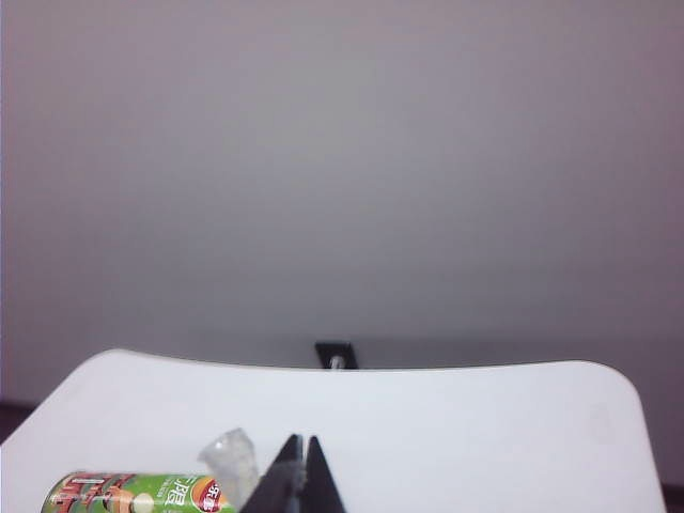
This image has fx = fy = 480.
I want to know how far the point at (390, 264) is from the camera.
905 millimetres
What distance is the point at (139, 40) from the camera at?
795 millimetres
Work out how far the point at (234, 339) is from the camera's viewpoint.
1158 millimetres
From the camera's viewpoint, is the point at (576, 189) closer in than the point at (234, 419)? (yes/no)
No
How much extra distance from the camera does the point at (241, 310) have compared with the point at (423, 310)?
152 millimetres
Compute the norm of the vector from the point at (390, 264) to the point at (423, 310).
118 millimetres
